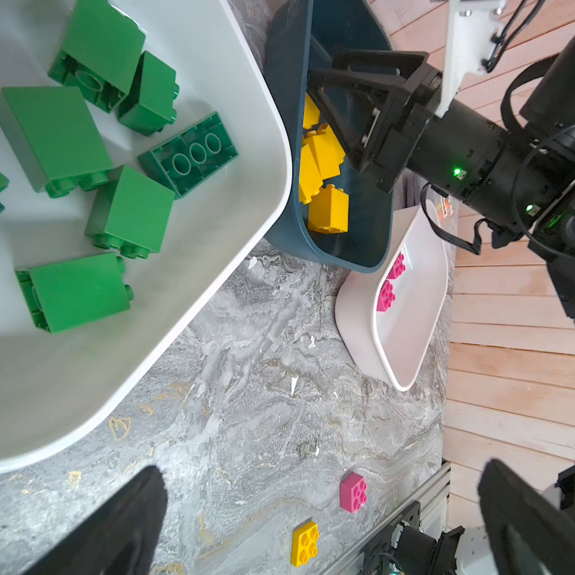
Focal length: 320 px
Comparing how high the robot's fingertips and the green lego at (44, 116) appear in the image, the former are lower.
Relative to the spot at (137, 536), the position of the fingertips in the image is higher.
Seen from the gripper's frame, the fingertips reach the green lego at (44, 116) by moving 0.13 metres to the left, 0.09 metres up and 0.11 metres forward.
